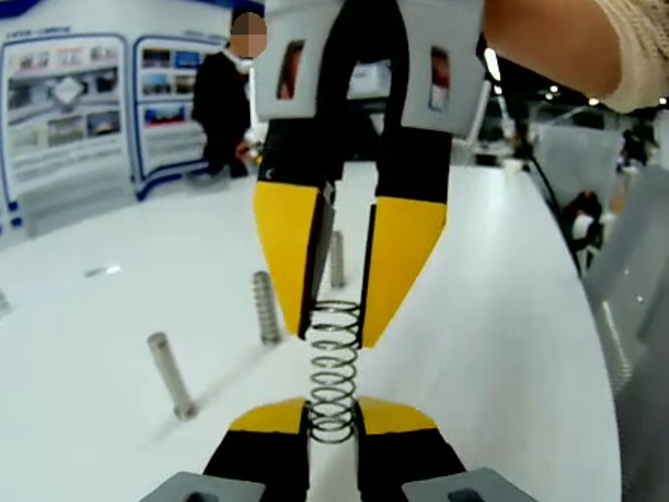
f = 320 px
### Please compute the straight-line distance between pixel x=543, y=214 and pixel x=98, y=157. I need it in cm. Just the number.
228.0

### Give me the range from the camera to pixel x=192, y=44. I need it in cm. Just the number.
197.7

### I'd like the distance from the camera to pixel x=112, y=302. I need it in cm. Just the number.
29.5

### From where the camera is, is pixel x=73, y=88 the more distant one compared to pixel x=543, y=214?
yes

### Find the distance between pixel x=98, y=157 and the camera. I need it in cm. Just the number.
159.7

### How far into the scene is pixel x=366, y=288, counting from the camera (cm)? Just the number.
9.0

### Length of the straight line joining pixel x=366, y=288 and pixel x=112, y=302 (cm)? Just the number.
33.4

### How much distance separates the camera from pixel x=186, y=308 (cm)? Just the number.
28.6

